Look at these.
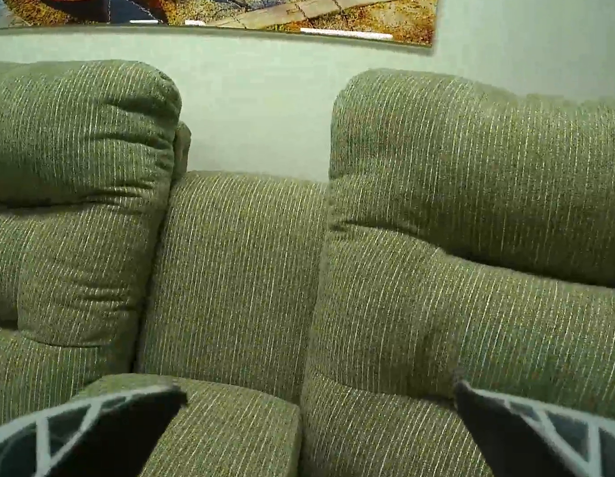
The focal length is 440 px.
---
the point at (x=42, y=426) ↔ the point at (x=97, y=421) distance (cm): 1.0
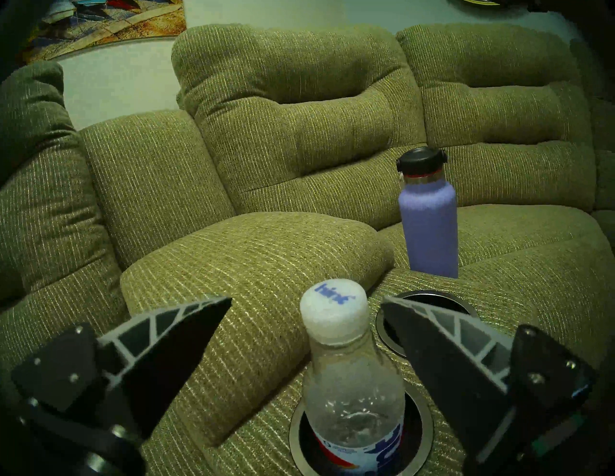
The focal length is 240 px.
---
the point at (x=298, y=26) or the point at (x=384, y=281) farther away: point at (x=298, y=26)
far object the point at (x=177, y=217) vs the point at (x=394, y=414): point at (x=177, y=217)
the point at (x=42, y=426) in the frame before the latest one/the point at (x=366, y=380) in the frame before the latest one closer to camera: point at (x=42, y=426) in the frame before the latest one
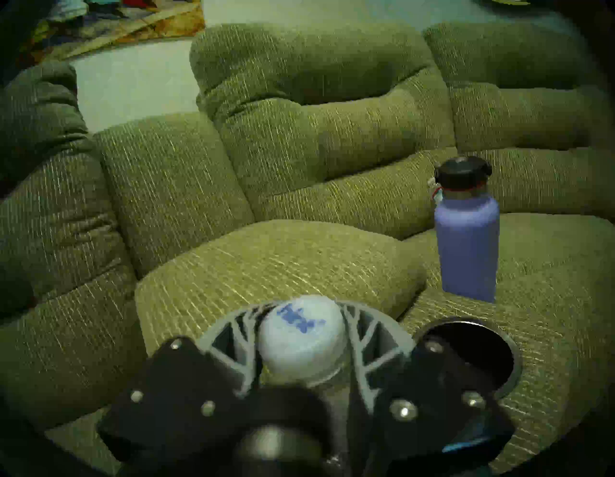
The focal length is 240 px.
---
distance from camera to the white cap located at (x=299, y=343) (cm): 9.1
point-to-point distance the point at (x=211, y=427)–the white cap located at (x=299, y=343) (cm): 4.7
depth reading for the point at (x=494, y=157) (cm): 61.5
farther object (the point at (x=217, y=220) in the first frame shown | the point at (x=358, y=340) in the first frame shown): point at (x=217, y=220) in the first frame shown
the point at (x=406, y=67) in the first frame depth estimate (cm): 96.4
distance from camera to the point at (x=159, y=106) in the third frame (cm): 69.8
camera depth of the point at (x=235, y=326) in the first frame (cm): 71.6
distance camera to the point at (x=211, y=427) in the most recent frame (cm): 4.9
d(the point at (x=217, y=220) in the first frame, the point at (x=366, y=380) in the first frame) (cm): 37.0
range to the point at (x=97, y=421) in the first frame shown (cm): 7.5
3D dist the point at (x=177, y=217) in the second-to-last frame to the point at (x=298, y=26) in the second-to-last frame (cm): 120.8
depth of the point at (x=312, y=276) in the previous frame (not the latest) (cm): 24.0
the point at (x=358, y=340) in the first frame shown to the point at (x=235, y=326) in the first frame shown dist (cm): 23.2
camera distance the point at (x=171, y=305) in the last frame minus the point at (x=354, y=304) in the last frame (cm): 12.2
